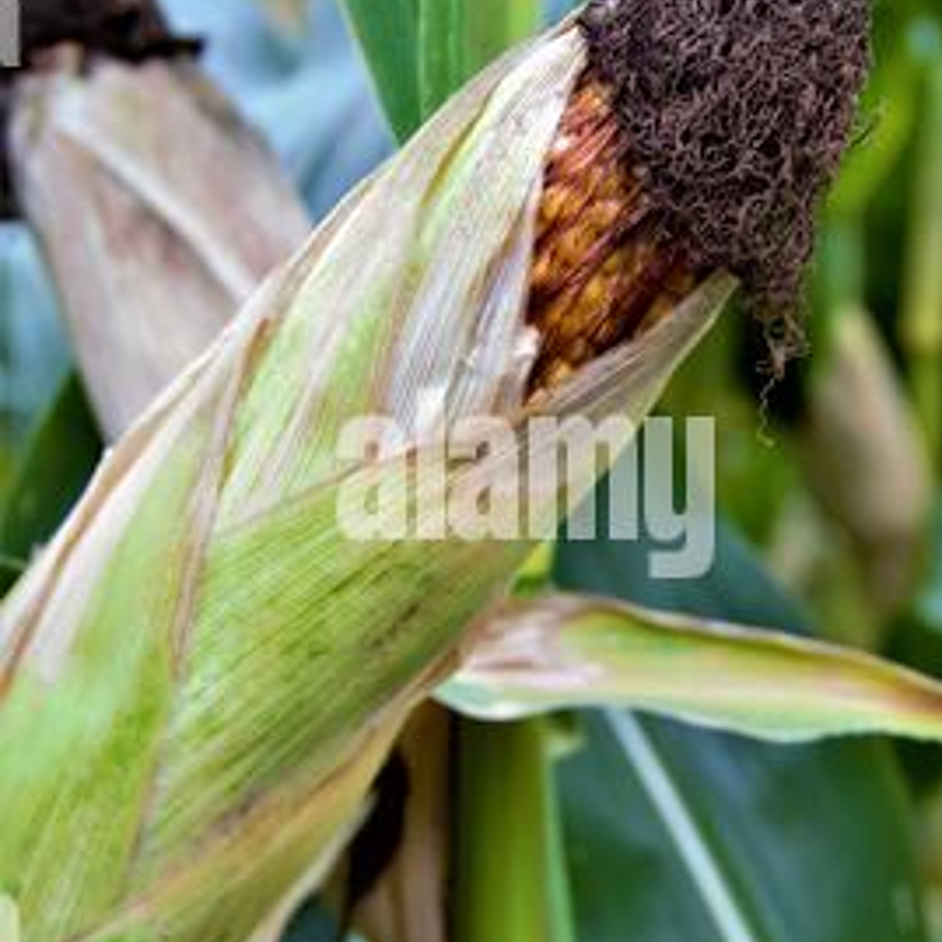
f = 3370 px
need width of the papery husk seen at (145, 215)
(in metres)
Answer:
approx. 0.059 m
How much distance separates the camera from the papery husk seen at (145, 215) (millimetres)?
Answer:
approx. 753 mm
